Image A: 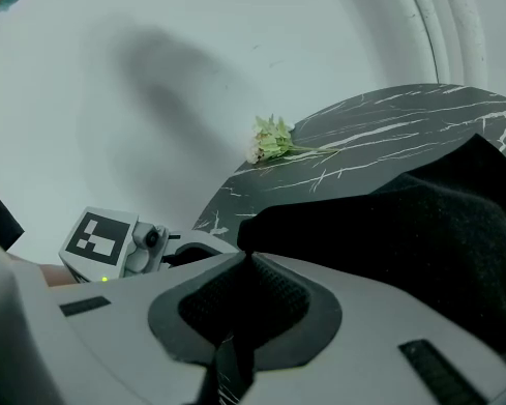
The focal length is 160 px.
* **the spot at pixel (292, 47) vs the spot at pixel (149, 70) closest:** the spot at pixel (149, 70)
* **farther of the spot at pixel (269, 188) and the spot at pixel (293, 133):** the spot at pixel (293, 133)
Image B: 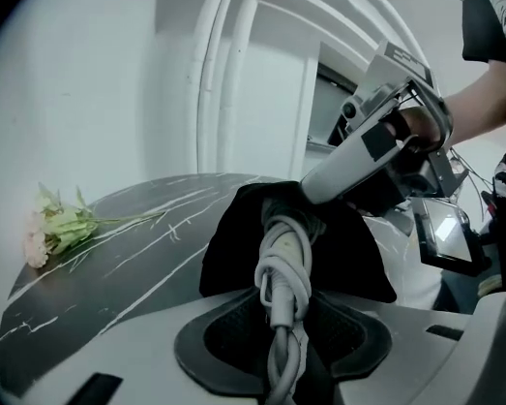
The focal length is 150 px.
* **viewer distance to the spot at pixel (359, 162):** 81 mm
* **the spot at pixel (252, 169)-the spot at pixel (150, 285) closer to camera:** the spot at pixel (150, 285)
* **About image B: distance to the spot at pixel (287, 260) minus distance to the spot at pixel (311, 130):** -1439 mm
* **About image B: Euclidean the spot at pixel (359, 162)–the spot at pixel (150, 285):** 218 mm
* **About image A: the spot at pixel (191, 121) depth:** 405 mm
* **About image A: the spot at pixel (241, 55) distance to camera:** 352 mm
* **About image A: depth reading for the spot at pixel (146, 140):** 386 mm
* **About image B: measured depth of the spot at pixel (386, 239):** 215 mm
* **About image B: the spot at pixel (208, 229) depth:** 231 mm
